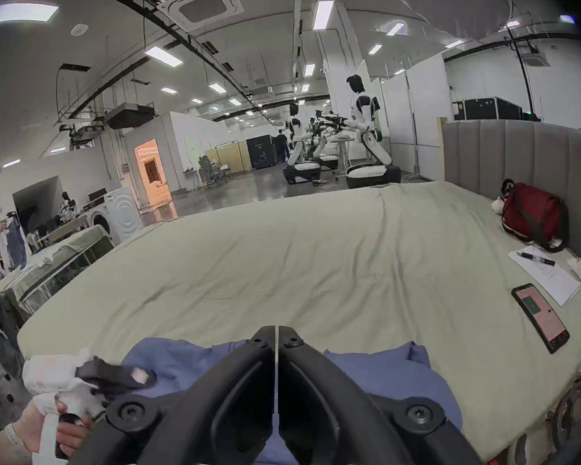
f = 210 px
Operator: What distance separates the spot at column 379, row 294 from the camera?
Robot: 338mm
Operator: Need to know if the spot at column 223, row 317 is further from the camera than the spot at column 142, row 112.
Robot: No
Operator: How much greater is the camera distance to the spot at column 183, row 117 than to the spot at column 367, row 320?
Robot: 5865mm
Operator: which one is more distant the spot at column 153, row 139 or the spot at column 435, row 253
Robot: The spot at column 153, row 139
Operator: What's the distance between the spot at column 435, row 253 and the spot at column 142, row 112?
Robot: 7975mm
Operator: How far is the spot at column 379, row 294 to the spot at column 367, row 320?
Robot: 66mm
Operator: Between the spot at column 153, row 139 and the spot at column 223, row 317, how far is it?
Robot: 8029mm
